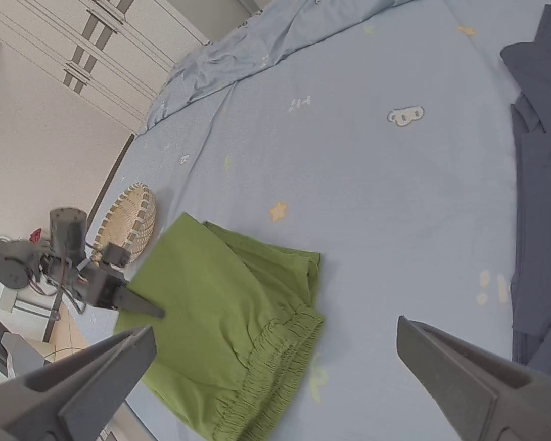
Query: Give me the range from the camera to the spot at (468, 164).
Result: 9.9 inches
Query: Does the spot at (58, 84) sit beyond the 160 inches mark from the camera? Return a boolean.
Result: false
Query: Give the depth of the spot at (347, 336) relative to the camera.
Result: 10.5 inches
